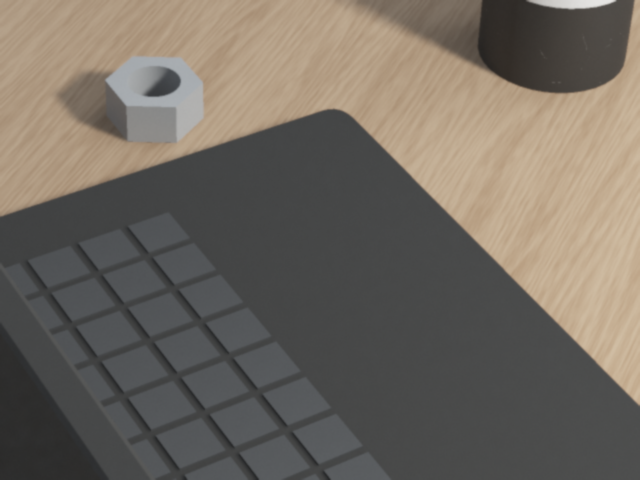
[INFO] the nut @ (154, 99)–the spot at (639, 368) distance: 20.9 centimeters
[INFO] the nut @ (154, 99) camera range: 75.0 centimeters
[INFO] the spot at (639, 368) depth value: 67.1 centimeters
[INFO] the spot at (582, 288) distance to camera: 70.1 centimeters
